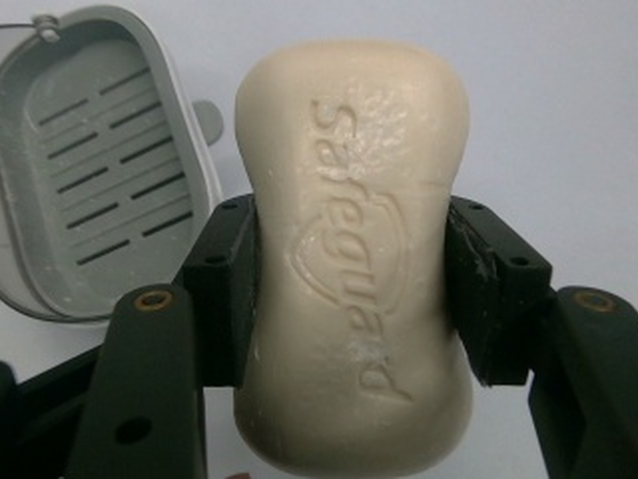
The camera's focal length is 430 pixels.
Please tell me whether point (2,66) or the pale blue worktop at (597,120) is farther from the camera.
The pale blue worktop at (597,120) is the farther one.

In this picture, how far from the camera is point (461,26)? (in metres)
0.23 m from the camera.

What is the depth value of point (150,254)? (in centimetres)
About 18 cm from the camera.

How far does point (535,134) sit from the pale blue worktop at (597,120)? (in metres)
approx 0.04 m

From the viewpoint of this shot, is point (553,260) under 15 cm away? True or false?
false

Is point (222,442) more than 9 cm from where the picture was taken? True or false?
true

